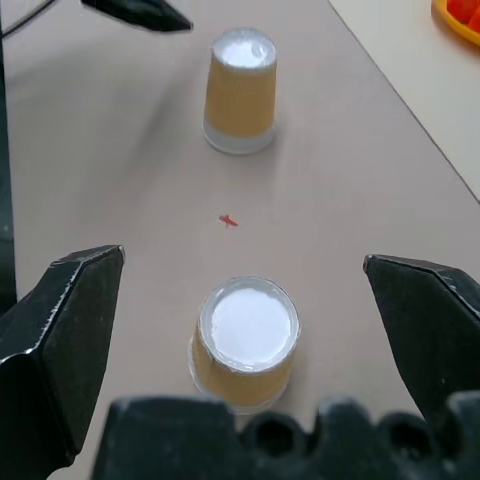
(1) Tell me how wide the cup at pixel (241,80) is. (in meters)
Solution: around 0.055 meters
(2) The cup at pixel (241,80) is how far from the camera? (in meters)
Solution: around 0.304 meters
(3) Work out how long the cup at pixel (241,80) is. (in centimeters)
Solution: around 10.2 centimeters
